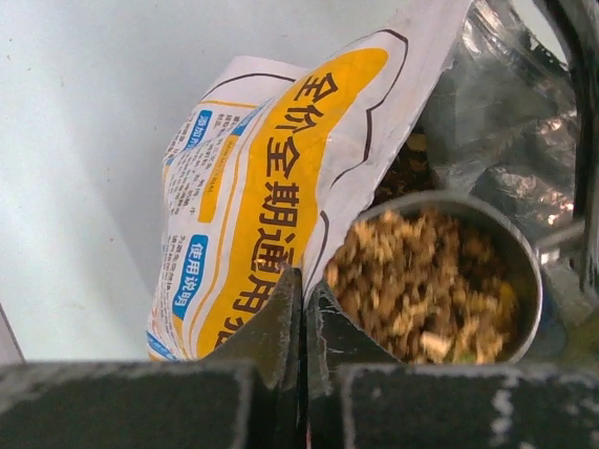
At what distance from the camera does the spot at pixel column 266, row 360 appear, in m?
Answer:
0.078 m
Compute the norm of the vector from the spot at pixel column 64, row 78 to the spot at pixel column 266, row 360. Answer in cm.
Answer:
47.5 cm
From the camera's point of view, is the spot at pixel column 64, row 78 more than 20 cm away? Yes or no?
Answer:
Yes
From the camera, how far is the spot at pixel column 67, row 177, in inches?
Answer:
17.9 in
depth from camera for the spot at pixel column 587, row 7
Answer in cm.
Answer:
13.7 cm
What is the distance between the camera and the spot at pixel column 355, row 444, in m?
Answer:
0.031 m
